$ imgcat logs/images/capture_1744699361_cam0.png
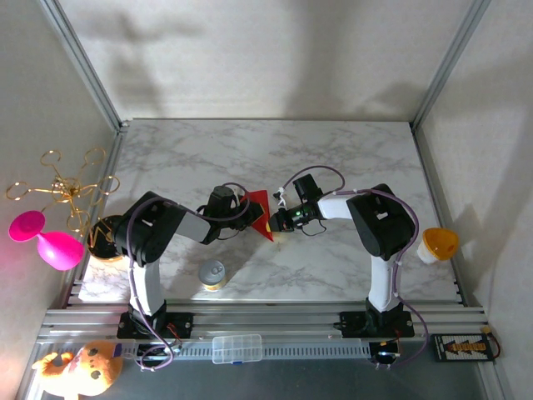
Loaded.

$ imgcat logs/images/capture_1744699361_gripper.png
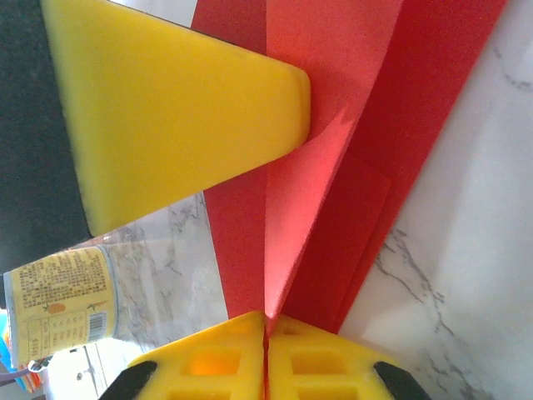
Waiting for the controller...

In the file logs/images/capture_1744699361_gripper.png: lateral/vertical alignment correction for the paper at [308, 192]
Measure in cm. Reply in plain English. Approximately 0.8 cm to the right and 4.4 cm up.
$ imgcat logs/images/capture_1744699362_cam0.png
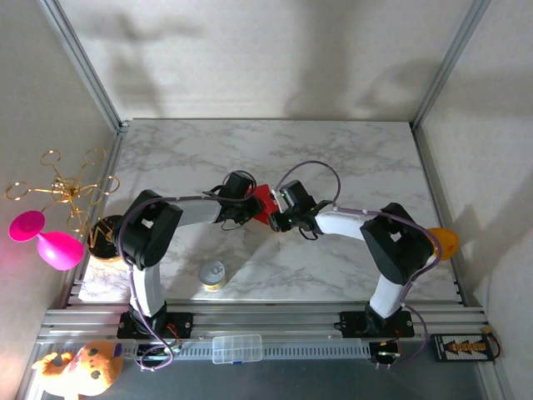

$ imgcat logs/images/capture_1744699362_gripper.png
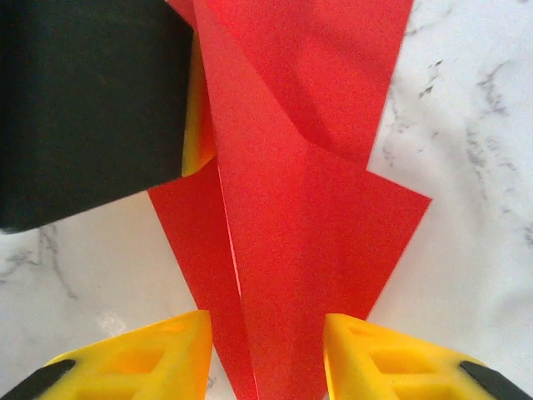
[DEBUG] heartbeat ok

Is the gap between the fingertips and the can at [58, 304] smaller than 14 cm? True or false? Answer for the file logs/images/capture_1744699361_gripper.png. false
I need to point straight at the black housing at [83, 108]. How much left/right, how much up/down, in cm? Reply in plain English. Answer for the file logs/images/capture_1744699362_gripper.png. 3.6 cm to the left and 6.2 cm up should do it.
